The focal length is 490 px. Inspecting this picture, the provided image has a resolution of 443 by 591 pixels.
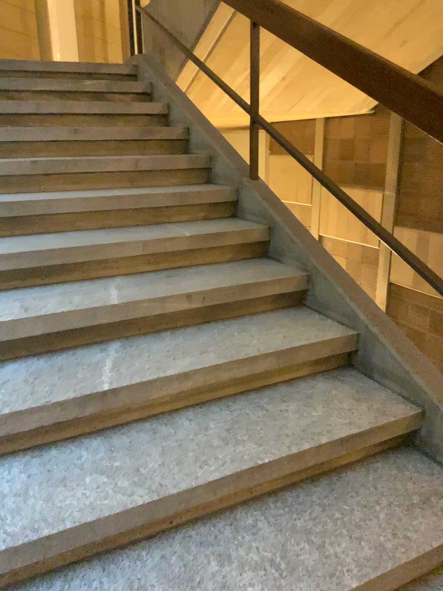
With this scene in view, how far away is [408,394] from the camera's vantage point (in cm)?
165

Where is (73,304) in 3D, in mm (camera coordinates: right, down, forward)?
(-506, 54, 1693)

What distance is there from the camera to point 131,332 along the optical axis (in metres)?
1.81

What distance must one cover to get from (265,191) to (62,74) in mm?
1798

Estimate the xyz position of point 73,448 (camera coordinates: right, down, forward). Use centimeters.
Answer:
(-42, 46, 141)

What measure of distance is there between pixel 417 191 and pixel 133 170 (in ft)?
10.3

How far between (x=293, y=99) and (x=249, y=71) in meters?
1.55

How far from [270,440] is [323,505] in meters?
0.23

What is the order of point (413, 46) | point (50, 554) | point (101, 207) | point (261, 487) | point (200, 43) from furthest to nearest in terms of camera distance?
1. point (413, 46)
2. point (200, 43)
3. point (101, 207)
4. point (261, 487)
5. point (50, 554)

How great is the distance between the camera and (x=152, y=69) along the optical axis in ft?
11.6

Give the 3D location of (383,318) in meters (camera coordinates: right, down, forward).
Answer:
(0.61, 0.11, 1.85)

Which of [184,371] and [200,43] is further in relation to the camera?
[200,43]

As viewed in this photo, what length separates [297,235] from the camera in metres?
2.17

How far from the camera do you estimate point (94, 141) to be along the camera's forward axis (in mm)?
2754

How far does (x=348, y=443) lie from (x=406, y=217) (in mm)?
3776

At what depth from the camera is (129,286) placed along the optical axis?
6.23 ft

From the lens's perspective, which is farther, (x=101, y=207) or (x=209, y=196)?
(x=209, y=196)

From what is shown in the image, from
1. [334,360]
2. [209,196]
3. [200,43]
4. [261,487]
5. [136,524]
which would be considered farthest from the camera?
[200,43]

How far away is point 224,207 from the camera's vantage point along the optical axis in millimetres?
2561

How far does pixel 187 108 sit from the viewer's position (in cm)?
311

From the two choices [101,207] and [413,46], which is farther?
[413,46]

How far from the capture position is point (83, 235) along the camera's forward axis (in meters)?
2.09

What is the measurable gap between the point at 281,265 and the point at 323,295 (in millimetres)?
277
